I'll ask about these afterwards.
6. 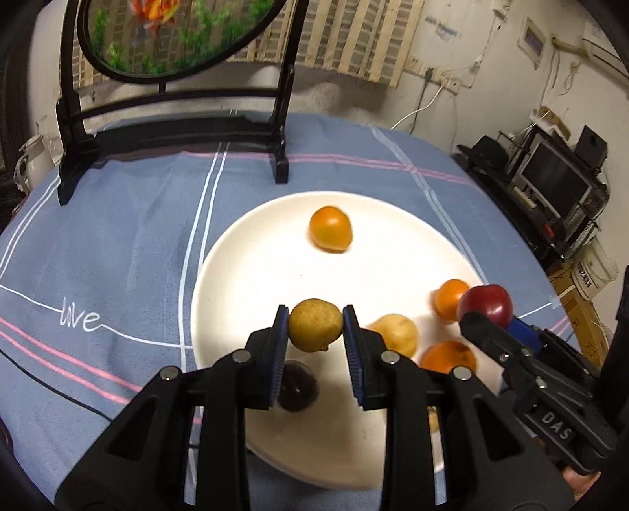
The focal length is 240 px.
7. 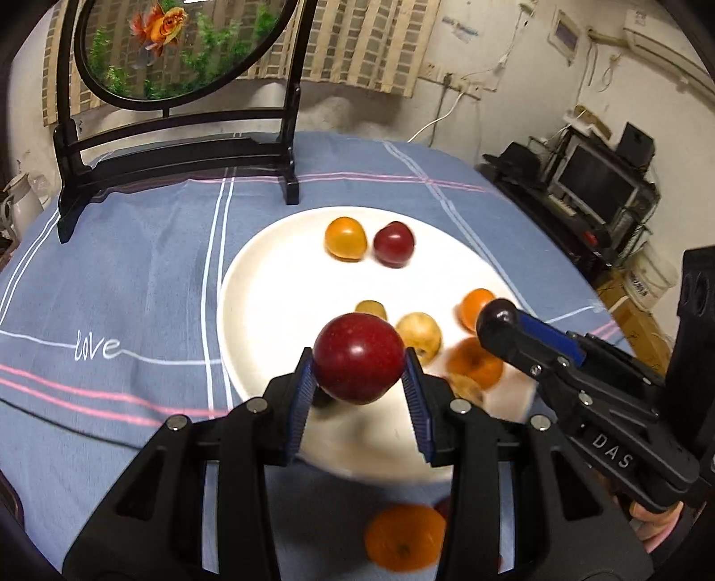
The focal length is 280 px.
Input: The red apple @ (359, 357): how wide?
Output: 37 mm
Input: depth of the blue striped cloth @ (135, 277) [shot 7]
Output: 190 mm
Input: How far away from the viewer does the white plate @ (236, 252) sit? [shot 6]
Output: 176 mm
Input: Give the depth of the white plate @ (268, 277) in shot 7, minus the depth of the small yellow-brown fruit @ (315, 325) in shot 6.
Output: 105 mm
